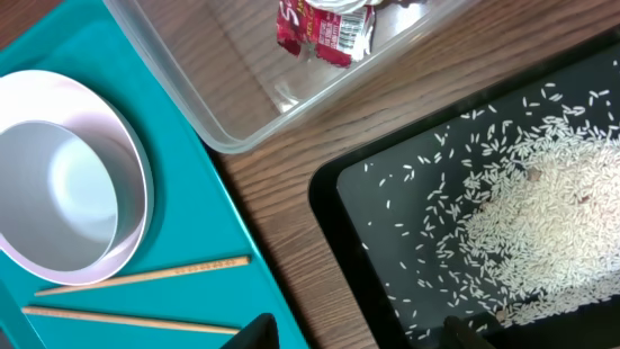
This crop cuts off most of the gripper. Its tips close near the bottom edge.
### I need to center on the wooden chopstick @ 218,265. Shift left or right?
left

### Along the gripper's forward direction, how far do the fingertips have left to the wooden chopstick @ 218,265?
19.6cm

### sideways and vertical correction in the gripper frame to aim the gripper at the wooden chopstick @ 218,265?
left: 12.3cm, then down: 11.4cm

